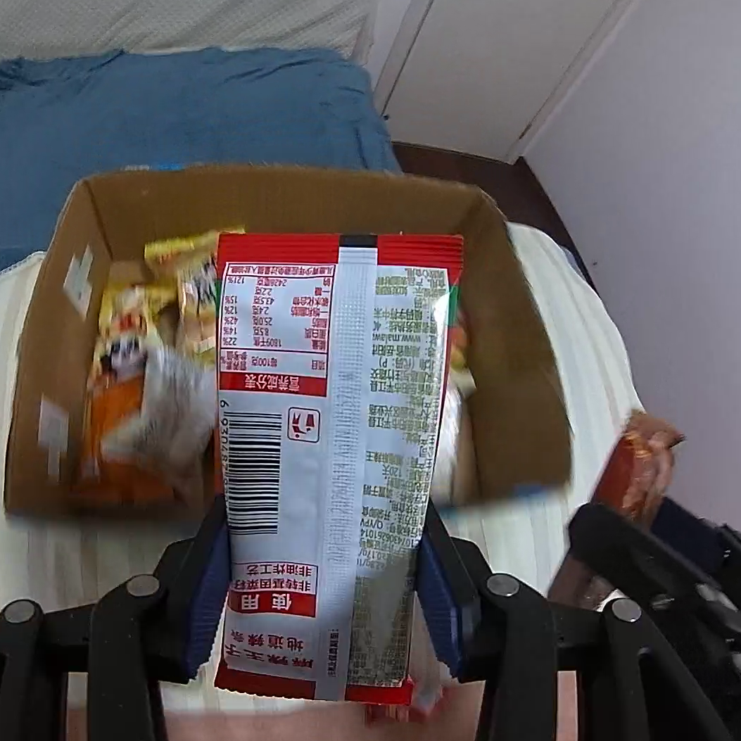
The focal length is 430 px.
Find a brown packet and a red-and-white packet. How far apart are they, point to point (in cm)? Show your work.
Brown packet: pixel (634, 481), depth ≈ 10.2 cm
Red-and-white packet: pixel (333, 328), depth ≈ 9.8 cm
Offset in the image plane ≈ 10.0 cm
Depth offset = 10.2 - 9.8 = 0.4 cm
Distance = √(offset in the image plane² + depth offset²) = √(10.0² + 0.4²) = 10.0 cm
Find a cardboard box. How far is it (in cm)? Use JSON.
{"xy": [521, 433], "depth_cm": 29.3}
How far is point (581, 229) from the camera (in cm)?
168.1
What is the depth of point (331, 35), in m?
1.123
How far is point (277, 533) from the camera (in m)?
0.101
